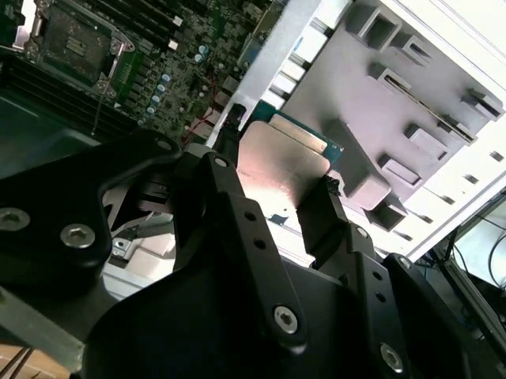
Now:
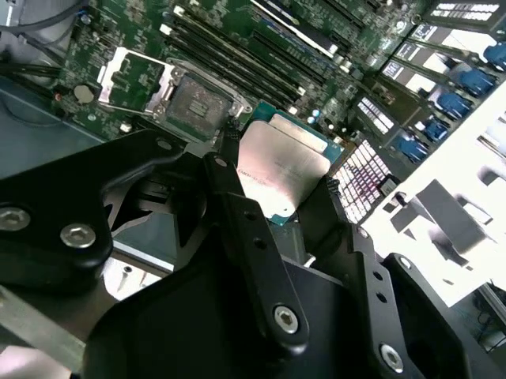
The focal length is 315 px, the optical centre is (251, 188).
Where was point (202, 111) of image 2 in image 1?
[81, 50]
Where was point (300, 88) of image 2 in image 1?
[176, 17]
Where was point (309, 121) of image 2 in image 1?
[197, 59]
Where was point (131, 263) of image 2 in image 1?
hidden
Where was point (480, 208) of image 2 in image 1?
[406, 166]
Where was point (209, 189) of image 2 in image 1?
on the gripper
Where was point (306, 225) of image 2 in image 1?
on the gripper
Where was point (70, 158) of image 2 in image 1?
on the gripper
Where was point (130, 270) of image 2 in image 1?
hidden
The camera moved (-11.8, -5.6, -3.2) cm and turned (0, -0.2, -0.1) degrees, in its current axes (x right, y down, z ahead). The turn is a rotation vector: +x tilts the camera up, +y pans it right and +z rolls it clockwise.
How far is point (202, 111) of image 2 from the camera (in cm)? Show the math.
Match in image 1: (81, 50)
Lens distortion: small
Without the rotation = (81, 50) rotated by (0, 0.2, 0.1) degrees = (83, 50)
Parallax in x = 83 − 202 = -119 px
Pixels from centre = 83 − 251 = -168 px
Depth = (focal length × move right − pixels from centre × move ahead) / parallax = (315 × (-11.8) − (-168) × (-3.2)) / (-119) = (-3717 − 537.6) / (-119) = -4254.6 / (-119) = 35.8 cm
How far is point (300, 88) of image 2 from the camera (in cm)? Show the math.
Match in image 1: (176, 17)
Lens distortion: small
Without the rotation = (176, 17) rotated by (0, 0.2, 0.1) degrees = (177, 17)
Parallax in x = 177 − 300 = -123 px
Pixels from centre = 177 − 251 = -74 px
Depth = (focal length × move right − pixels from centre × move ahead) / parallax = (315 × (-11.8) − (-74) × (-3.2)) / (-123) = (-3717 − 236.8) / (-123) = -3953.8 / (-123) = 32.1 cm
